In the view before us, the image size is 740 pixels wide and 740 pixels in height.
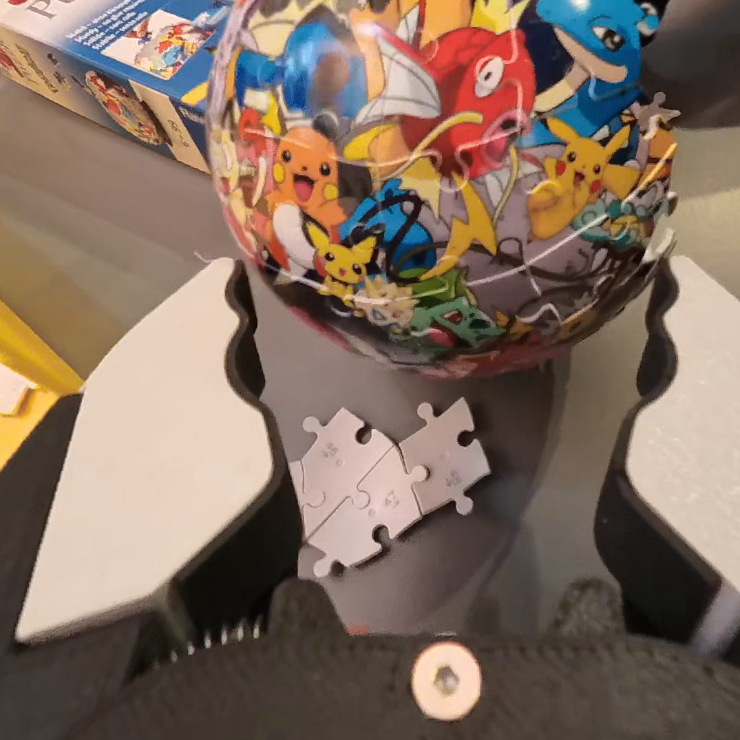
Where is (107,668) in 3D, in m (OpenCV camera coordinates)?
(-0.024, 0.028, 0.062)

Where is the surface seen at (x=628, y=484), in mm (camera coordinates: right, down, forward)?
(33, 14, 69)

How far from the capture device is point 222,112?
110mm

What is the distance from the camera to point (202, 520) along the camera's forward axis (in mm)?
74

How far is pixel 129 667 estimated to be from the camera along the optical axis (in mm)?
62

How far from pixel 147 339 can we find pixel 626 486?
80mm

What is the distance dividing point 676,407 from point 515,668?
4.5cm

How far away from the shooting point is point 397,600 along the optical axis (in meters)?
0.18

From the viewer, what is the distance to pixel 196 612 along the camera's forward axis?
7.1cm

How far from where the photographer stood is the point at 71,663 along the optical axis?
0.208ft

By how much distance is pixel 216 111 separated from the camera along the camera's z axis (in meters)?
0.11

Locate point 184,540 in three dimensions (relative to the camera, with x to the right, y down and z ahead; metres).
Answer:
(-0.020, 0.019, 0.072)

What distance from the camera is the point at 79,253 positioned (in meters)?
0.26

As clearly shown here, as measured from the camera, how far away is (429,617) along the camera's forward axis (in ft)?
0.59
